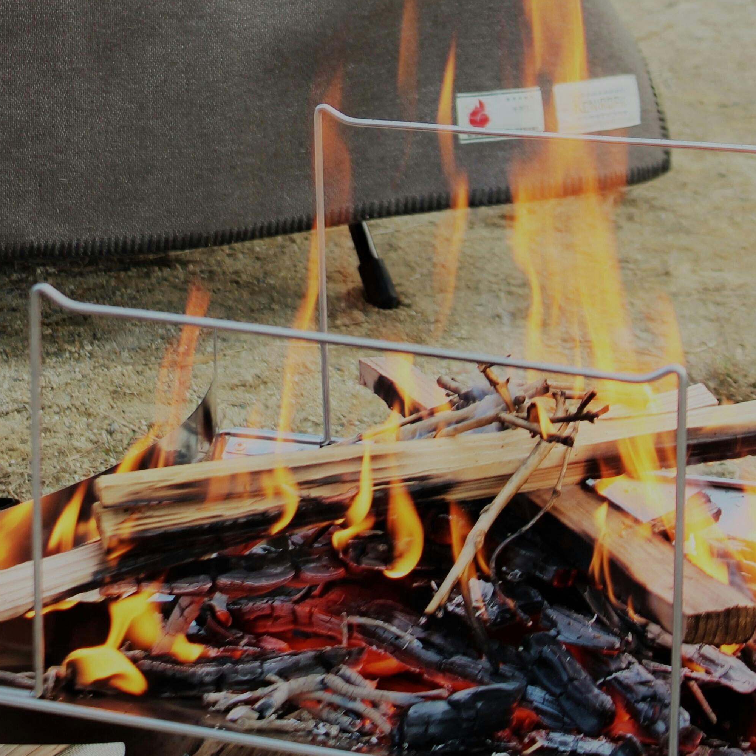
The distance from the camera to the split wood log at x=658, y=571 is 1.28 m.
